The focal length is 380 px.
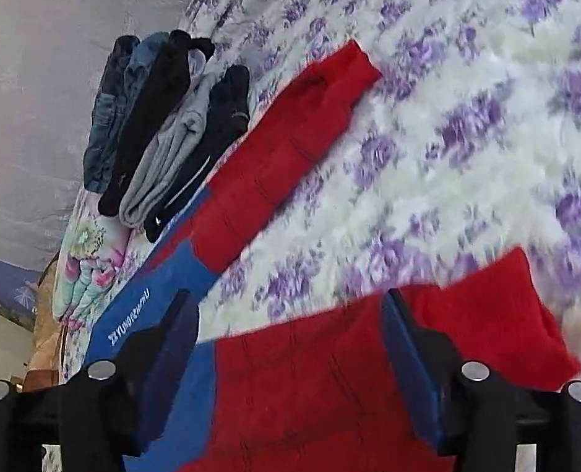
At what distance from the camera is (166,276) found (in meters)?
0.424

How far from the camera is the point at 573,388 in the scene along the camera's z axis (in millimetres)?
65

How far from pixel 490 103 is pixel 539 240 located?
0.089m

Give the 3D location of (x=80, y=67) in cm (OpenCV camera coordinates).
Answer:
(-52.0, -40.2, 76.2)

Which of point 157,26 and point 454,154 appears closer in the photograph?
point 454,154

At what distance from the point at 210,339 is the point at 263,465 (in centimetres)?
14.2

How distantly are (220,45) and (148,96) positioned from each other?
0.265m

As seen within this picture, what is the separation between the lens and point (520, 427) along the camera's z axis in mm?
65

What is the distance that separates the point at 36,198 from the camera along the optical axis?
3.464 ft

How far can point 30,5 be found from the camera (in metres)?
0.619

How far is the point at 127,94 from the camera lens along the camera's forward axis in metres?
0.480

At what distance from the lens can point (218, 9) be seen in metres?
0.608

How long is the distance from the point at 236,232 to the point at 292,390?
6.70 inches

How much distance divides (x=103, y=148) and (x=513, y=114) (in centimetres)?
55.4

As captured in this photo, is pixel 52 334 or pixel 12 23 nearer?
pixel 12 23

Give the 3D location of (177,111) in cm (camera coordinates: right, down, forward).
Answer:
(-16.0, -17.3, 49.8)

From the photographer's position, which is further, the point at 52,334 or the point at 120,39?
the point at 52,334

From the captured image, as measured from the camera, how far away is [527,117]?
15.7 cm

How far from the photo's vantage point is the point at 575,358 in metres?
0.101

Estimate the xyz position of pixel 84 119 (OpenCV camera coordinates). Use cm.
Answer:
(-55.0, -29.9, 87.1)

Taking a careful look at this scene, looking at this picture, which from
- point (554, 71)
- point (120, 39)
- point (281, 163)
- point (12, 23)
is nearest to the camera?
point (554, 71)

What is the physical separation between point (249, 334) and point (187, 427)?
100 millimetres

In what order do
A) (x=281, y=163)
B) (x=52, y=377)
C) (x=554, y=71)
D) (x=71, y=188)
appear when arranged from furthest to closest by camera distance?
1. (x=71, y=188)
2. (x=52, y=377)
3. (x=281, y=163)
4. (x=554, y=71)
